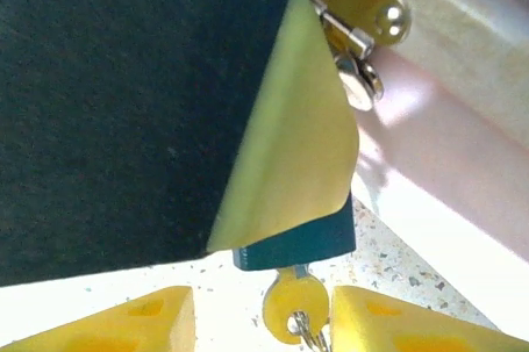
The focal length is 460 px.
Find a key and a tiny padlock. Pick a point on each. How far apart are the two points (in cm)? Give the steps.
Key: pixel (293, 304), depth ~ 9.9 cm
Tiny padlock: pixel (298, 244), depth ~ 8.4 cm
Gap across the image ~ 1.7 cm
Depth gap = 9.9 - 8.4 = 1.5 cm
Distance = sqrt(gap across the image**2 + depth gap**2) = sqrt(1.7**2 + 1.5**2) = 2.3 cm
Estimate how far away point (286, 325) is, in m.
0.099
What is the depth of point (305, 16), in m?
0.061
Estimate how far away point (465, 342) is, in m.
0.068
